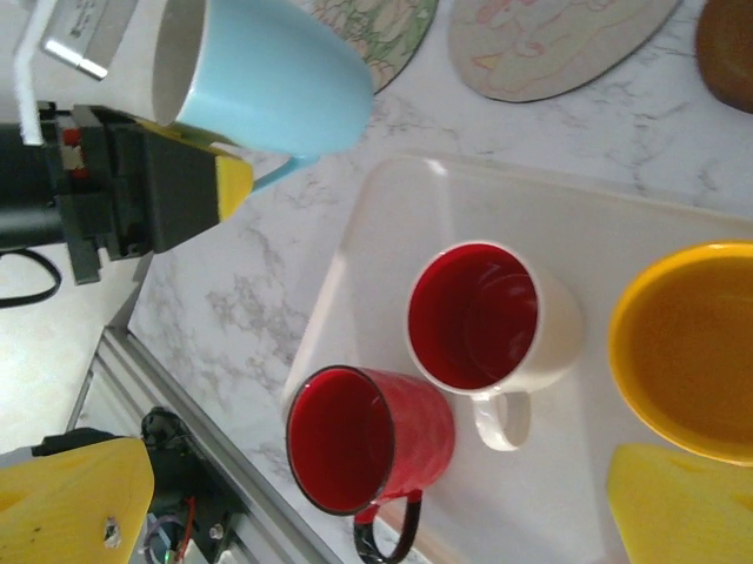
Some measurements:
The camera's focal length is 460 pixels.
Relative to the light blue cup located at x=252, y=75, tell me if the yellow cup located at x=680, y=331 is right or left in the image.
right
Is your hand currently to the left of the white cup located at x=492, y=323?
Yes
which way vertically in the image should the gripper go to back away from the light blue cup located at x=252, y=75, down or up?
down
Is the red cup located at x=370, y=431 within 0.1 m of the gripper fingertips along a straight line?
No
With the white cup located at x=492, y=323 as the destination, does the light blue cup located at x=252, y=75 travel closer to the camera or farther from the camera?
farther
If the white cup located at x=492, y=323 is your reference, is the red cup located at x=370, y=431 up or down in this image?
down
